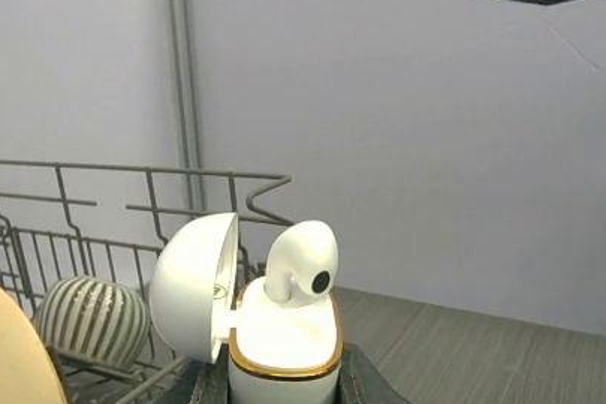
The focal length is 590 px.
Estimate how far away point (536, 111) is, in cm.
69.2
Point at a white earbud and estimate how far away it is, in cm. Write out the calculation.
Location: (304, 253)
Edge pixels: (267, 262), (337, 262)
Span in the image = 337 - 267 = 70 px
Physical span ~ 1.6 cm
Distance from the camera = focal length * physical span / span in the image = 590 * 1.6 / 70 = 13.5 cm
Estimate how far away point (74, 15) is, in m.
0.754
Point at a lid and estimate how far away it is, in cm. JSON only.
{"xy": [195, 276], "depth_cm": 10.7}
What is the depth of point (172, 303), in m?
0.107
